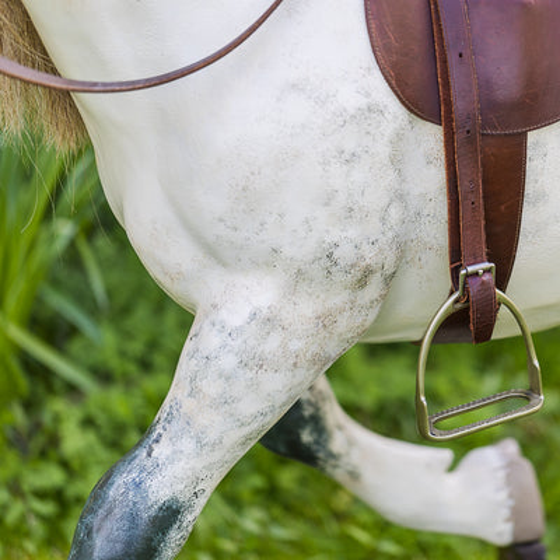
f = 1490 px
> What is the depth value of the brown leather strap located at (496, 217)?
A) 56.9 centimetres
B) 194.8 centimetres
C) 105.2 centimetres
C)
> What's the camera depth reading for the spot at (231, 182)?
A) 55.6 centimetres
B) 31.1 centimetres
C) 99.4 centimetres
C)
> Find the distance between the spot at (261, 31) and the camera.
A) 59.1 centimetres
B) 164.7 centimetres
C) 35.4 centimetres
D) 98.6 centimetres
D)
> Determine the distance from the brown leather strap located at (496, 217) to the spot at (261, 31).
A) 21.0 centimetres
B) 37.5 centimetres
A)
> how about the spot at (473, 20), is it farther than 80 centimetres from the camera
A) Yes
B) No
A)
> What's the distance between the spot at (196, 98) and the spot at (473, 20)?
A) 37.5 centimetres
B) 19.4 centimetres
B)
